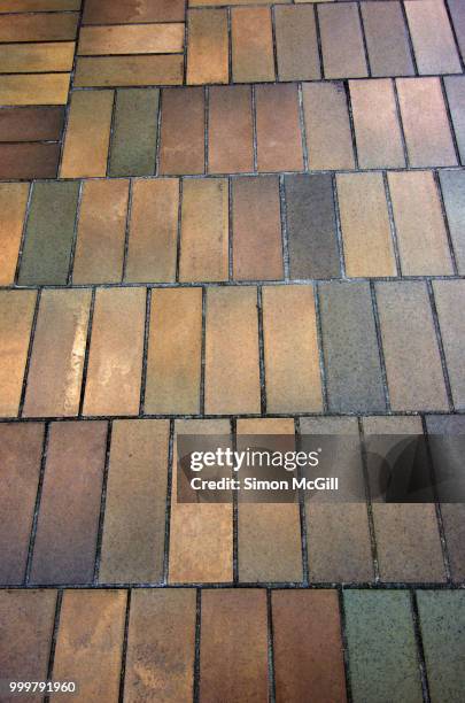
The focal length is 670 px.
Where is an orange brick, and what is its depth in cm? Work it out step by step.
Pixel: (232, 352)
Edge pixels: (232, 287), (232, 412)
Size in pixels = 412 - 287 = 125 px
True size: about 21.1 cm
Distance from the camera = focal length * true size / size in pixels = 670 * 21.1 / 125 = 113.1 cm
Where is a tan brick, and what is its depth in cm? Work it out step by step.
Pixel: (175, 352)
Edge pixels: (171, 412), (178, 288)
Size in pixels = sqrt((178 - 171)^2 + (412 - 288)^2) = 124 px
True size: about 20.9 cm
Distance from the camera = focal length * true size / size in pixels = 670 * 20.9 / 124 = 112.9 cm
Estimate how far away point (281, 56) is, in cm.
137.5
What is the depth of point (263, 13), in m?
1.434
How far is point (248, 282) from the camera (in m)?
1.170
